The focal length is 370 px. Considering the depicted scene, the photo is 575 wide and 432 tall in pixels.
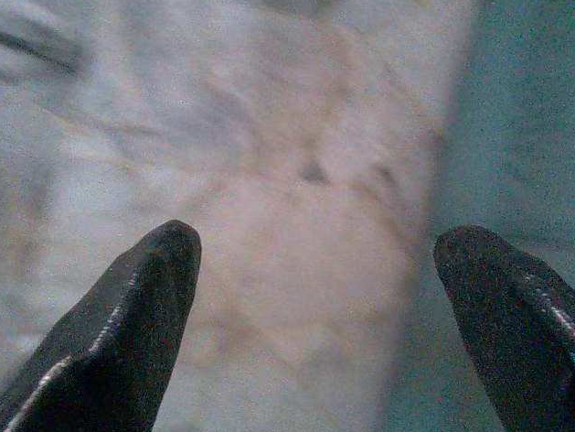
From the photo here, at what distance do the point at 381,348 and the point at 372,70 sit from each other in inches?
23.90

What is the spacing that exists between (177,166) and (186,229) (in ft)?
1.96

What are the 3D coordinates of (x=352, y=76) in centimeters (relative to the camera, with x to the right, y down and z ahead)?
(14.0, -29.7, 79.5)

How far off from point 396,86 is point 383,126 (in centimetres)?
9.7

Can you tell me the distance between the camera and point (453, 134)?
0.75m

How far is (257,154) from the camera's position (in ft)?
2.35

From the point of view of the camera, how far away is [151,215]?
65.3 centimetres

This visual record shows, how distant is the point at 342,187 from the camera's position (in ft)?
2.57

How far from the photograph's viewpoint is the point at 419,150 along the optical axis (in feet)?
2.74

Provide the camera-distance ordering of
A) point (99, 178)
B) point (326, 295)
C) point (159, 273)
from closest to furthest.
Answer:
point (159, 273) < point (99, 178) < point (326, 295)

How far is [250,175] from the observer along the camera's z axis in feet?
2.33

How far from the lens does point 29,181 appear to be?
0.60m

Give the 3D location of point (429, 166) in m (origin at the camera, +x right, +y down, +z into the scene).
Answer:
(0.321, -0.112, 0.840)

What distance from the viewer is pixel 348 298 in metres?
0.80

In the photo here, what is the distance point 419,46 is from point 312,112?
1.006 feet

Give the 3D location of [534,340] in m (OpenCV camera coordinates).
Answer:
(0.043, 0.021, 0.064)

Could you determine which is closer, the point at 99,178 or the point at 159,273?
the point at 159,273

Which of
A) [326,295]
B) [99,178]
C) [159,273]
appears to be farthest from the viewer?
[326,295]

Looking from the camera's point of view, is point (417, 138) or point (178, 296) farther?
point (417, 138)

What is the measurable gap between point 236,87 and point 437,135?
46.3 cm

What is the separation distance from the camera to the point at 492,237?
0.09 m

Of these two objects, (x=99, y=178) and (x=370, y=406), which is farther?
(x=370, y=406)
